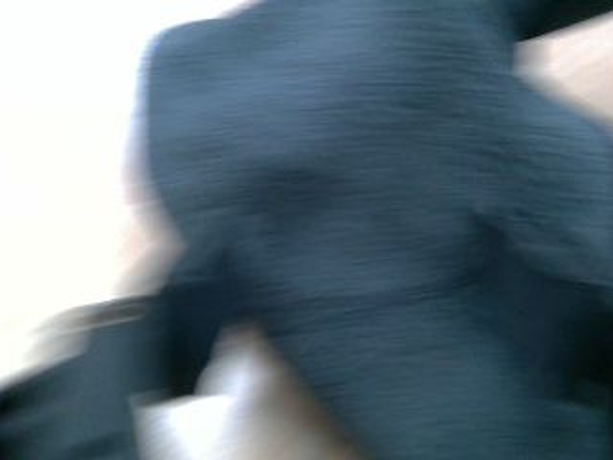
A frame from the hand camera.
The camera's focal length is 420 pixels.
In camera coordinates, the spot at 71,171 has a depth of 183 millimetres.
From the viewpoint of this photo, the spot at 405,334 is 104 millimetres away.
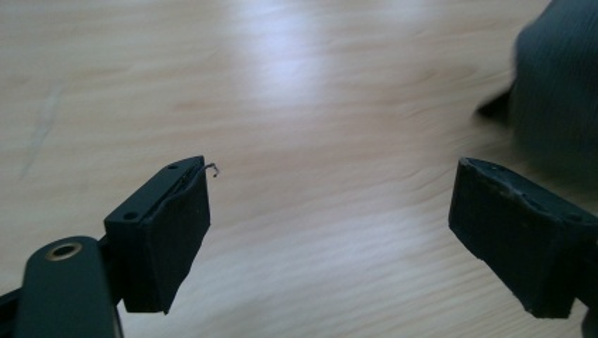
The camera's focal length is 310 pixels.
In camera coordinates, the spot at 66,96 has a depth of 231 millimetres.
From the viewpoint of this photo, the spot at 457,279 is 170 millimetres away.
